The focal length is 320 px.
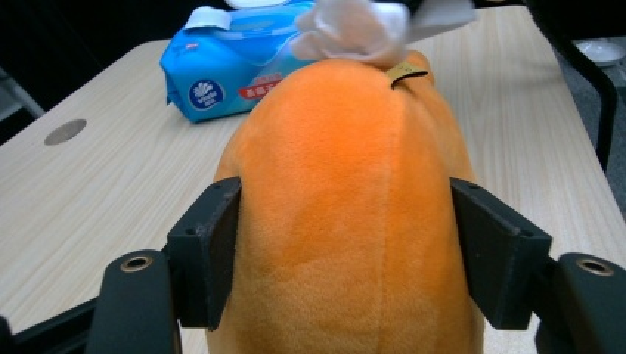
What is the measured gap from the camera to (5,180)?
333mm

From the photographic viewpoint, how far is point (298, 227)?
0.252ft

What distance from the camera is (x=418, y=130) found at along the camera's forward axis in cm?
8.7

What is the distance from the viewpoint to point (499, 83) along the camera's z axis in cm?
27.9

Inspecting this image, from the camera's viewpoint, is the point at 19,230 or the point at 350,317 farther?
the point at 19,230

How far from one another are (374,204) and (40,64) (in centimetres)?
212.1

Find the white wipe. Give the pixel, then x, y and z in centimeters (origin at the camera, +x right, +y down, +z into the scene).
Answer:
(355, 30), at (1.3, -4.7, 10.2)

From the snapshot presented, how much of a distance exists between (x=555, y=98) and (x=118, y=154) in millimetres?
399

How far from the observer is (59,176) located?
318mm

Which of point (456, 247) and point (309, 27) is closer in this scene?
point (456, 247)

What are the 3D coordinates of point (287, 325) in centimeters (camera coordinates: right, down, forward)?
(-0.6, 3.4, 7.3)

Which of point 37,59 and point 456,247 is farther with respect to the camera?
point 37,59

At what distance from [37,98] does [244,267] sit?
209.3 cm

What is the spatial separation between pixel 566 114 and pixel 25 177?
0.498m

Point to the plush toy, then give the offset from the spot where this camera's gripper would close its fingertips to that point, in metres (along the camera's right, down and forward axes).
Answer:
(347, 221), offset (-0.001, 0.003, -0.038)

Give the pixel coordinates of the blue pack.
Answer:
[222, 70]

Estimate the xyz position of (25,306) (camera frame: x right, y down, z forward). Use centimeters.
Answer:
(-19.4, 8.7, 21.6)

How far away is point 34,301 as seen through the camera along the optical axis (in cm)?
21.7

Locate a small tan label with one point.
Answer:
[408,71]

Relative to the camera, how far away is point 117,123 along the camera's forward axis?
14.65 inches

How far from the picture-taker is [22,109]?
160.4 cm
